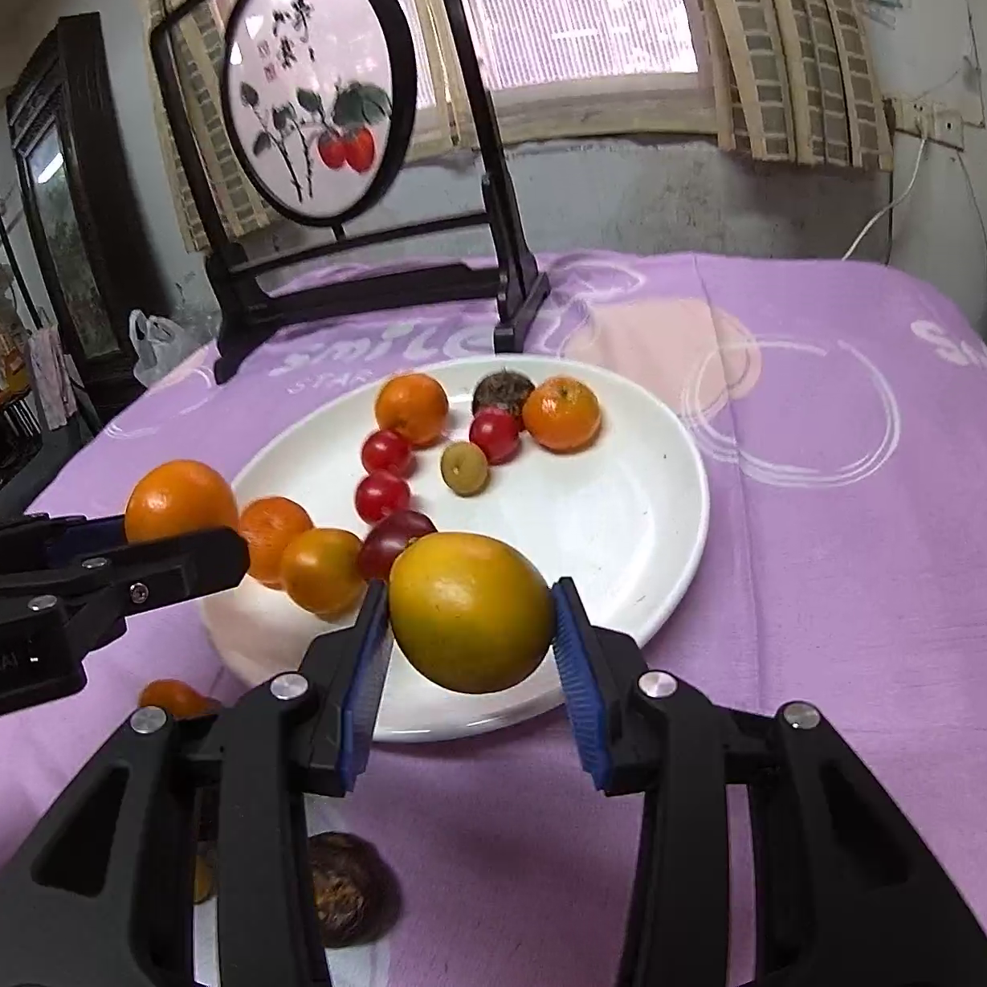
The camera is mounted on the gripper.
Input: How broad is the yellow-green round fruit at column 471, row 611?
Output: around 3.6 centimeters
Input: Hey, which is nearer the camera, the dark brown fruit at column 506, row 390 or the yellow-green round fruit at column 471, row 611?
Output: the yellow-green round fruit
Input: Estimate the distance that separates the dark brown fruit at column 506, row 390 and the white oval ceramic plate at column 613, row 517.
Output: around 10.7 centimeters
